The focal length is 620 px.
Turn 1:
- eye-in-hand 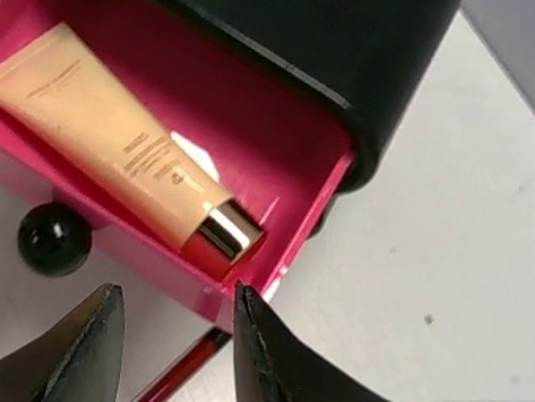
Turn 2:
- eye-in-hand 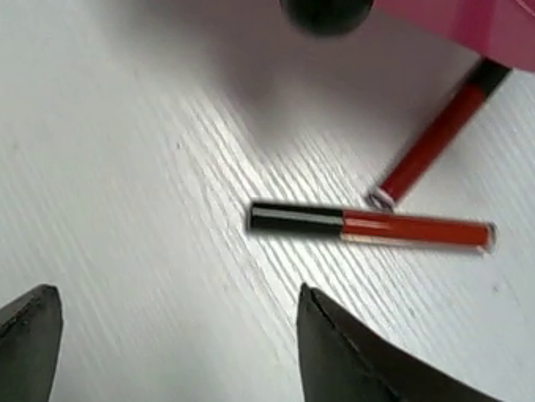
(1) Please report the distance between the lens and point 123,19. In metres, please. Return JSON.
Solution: {"result_m": 0.282}
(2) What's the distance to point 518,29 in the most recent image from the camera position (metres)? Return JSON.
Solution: {"result_m": 0.204}
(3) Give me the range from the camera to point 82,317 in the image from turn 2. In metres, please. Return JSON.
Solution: {"result_m": 0.254}
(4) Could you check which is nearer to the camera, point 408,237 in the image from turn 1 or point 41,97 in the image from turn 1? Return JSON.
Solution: {"result": "point 41,97 in the image from turn 1"}
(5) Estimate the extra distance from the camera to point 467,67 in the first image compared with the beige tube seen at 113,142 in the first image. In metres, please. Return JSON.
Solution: {"result_m": 0.327}
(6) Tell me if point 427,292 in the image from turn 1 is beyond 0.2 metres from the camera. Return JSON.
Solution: {"result": true}
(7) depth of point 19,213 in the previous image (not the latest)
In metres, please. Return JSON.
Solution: {"result_m": 0.382}
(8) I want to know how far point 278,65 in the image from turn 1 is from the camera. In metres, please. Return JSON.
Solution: {"result_m": 0.262}
